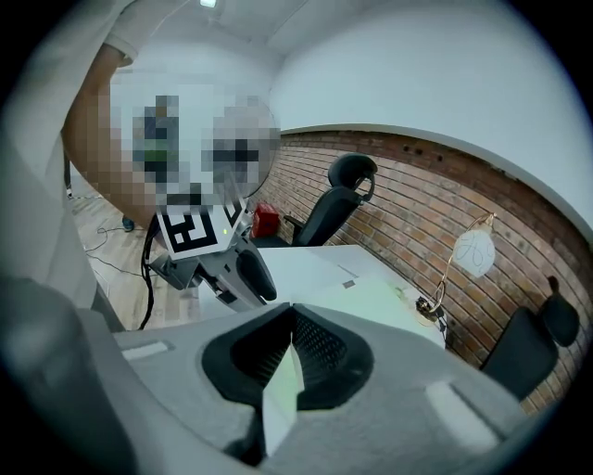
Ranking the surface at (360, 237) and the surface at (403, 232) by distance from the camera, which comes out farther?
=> the surface at (360, 237)
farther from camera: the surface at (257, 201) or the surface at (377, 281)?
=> the surface at (257, 201)
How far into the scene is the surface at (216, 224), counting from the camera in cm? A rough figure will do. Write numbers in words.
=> eleven centimetres
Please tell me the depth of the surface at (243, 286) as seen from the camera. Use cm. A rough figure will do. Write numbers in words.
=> sixteen centimetres
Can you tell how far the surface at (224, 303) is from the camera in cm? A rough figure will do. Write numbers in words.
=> fifteen centimetres
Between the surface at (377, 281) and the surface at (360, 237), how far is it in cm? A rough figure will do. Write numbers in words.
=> thirty-eight centimetres
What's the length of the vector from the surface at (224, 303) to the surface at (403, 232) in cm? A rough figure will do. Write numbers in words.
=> eighty-one centimetres
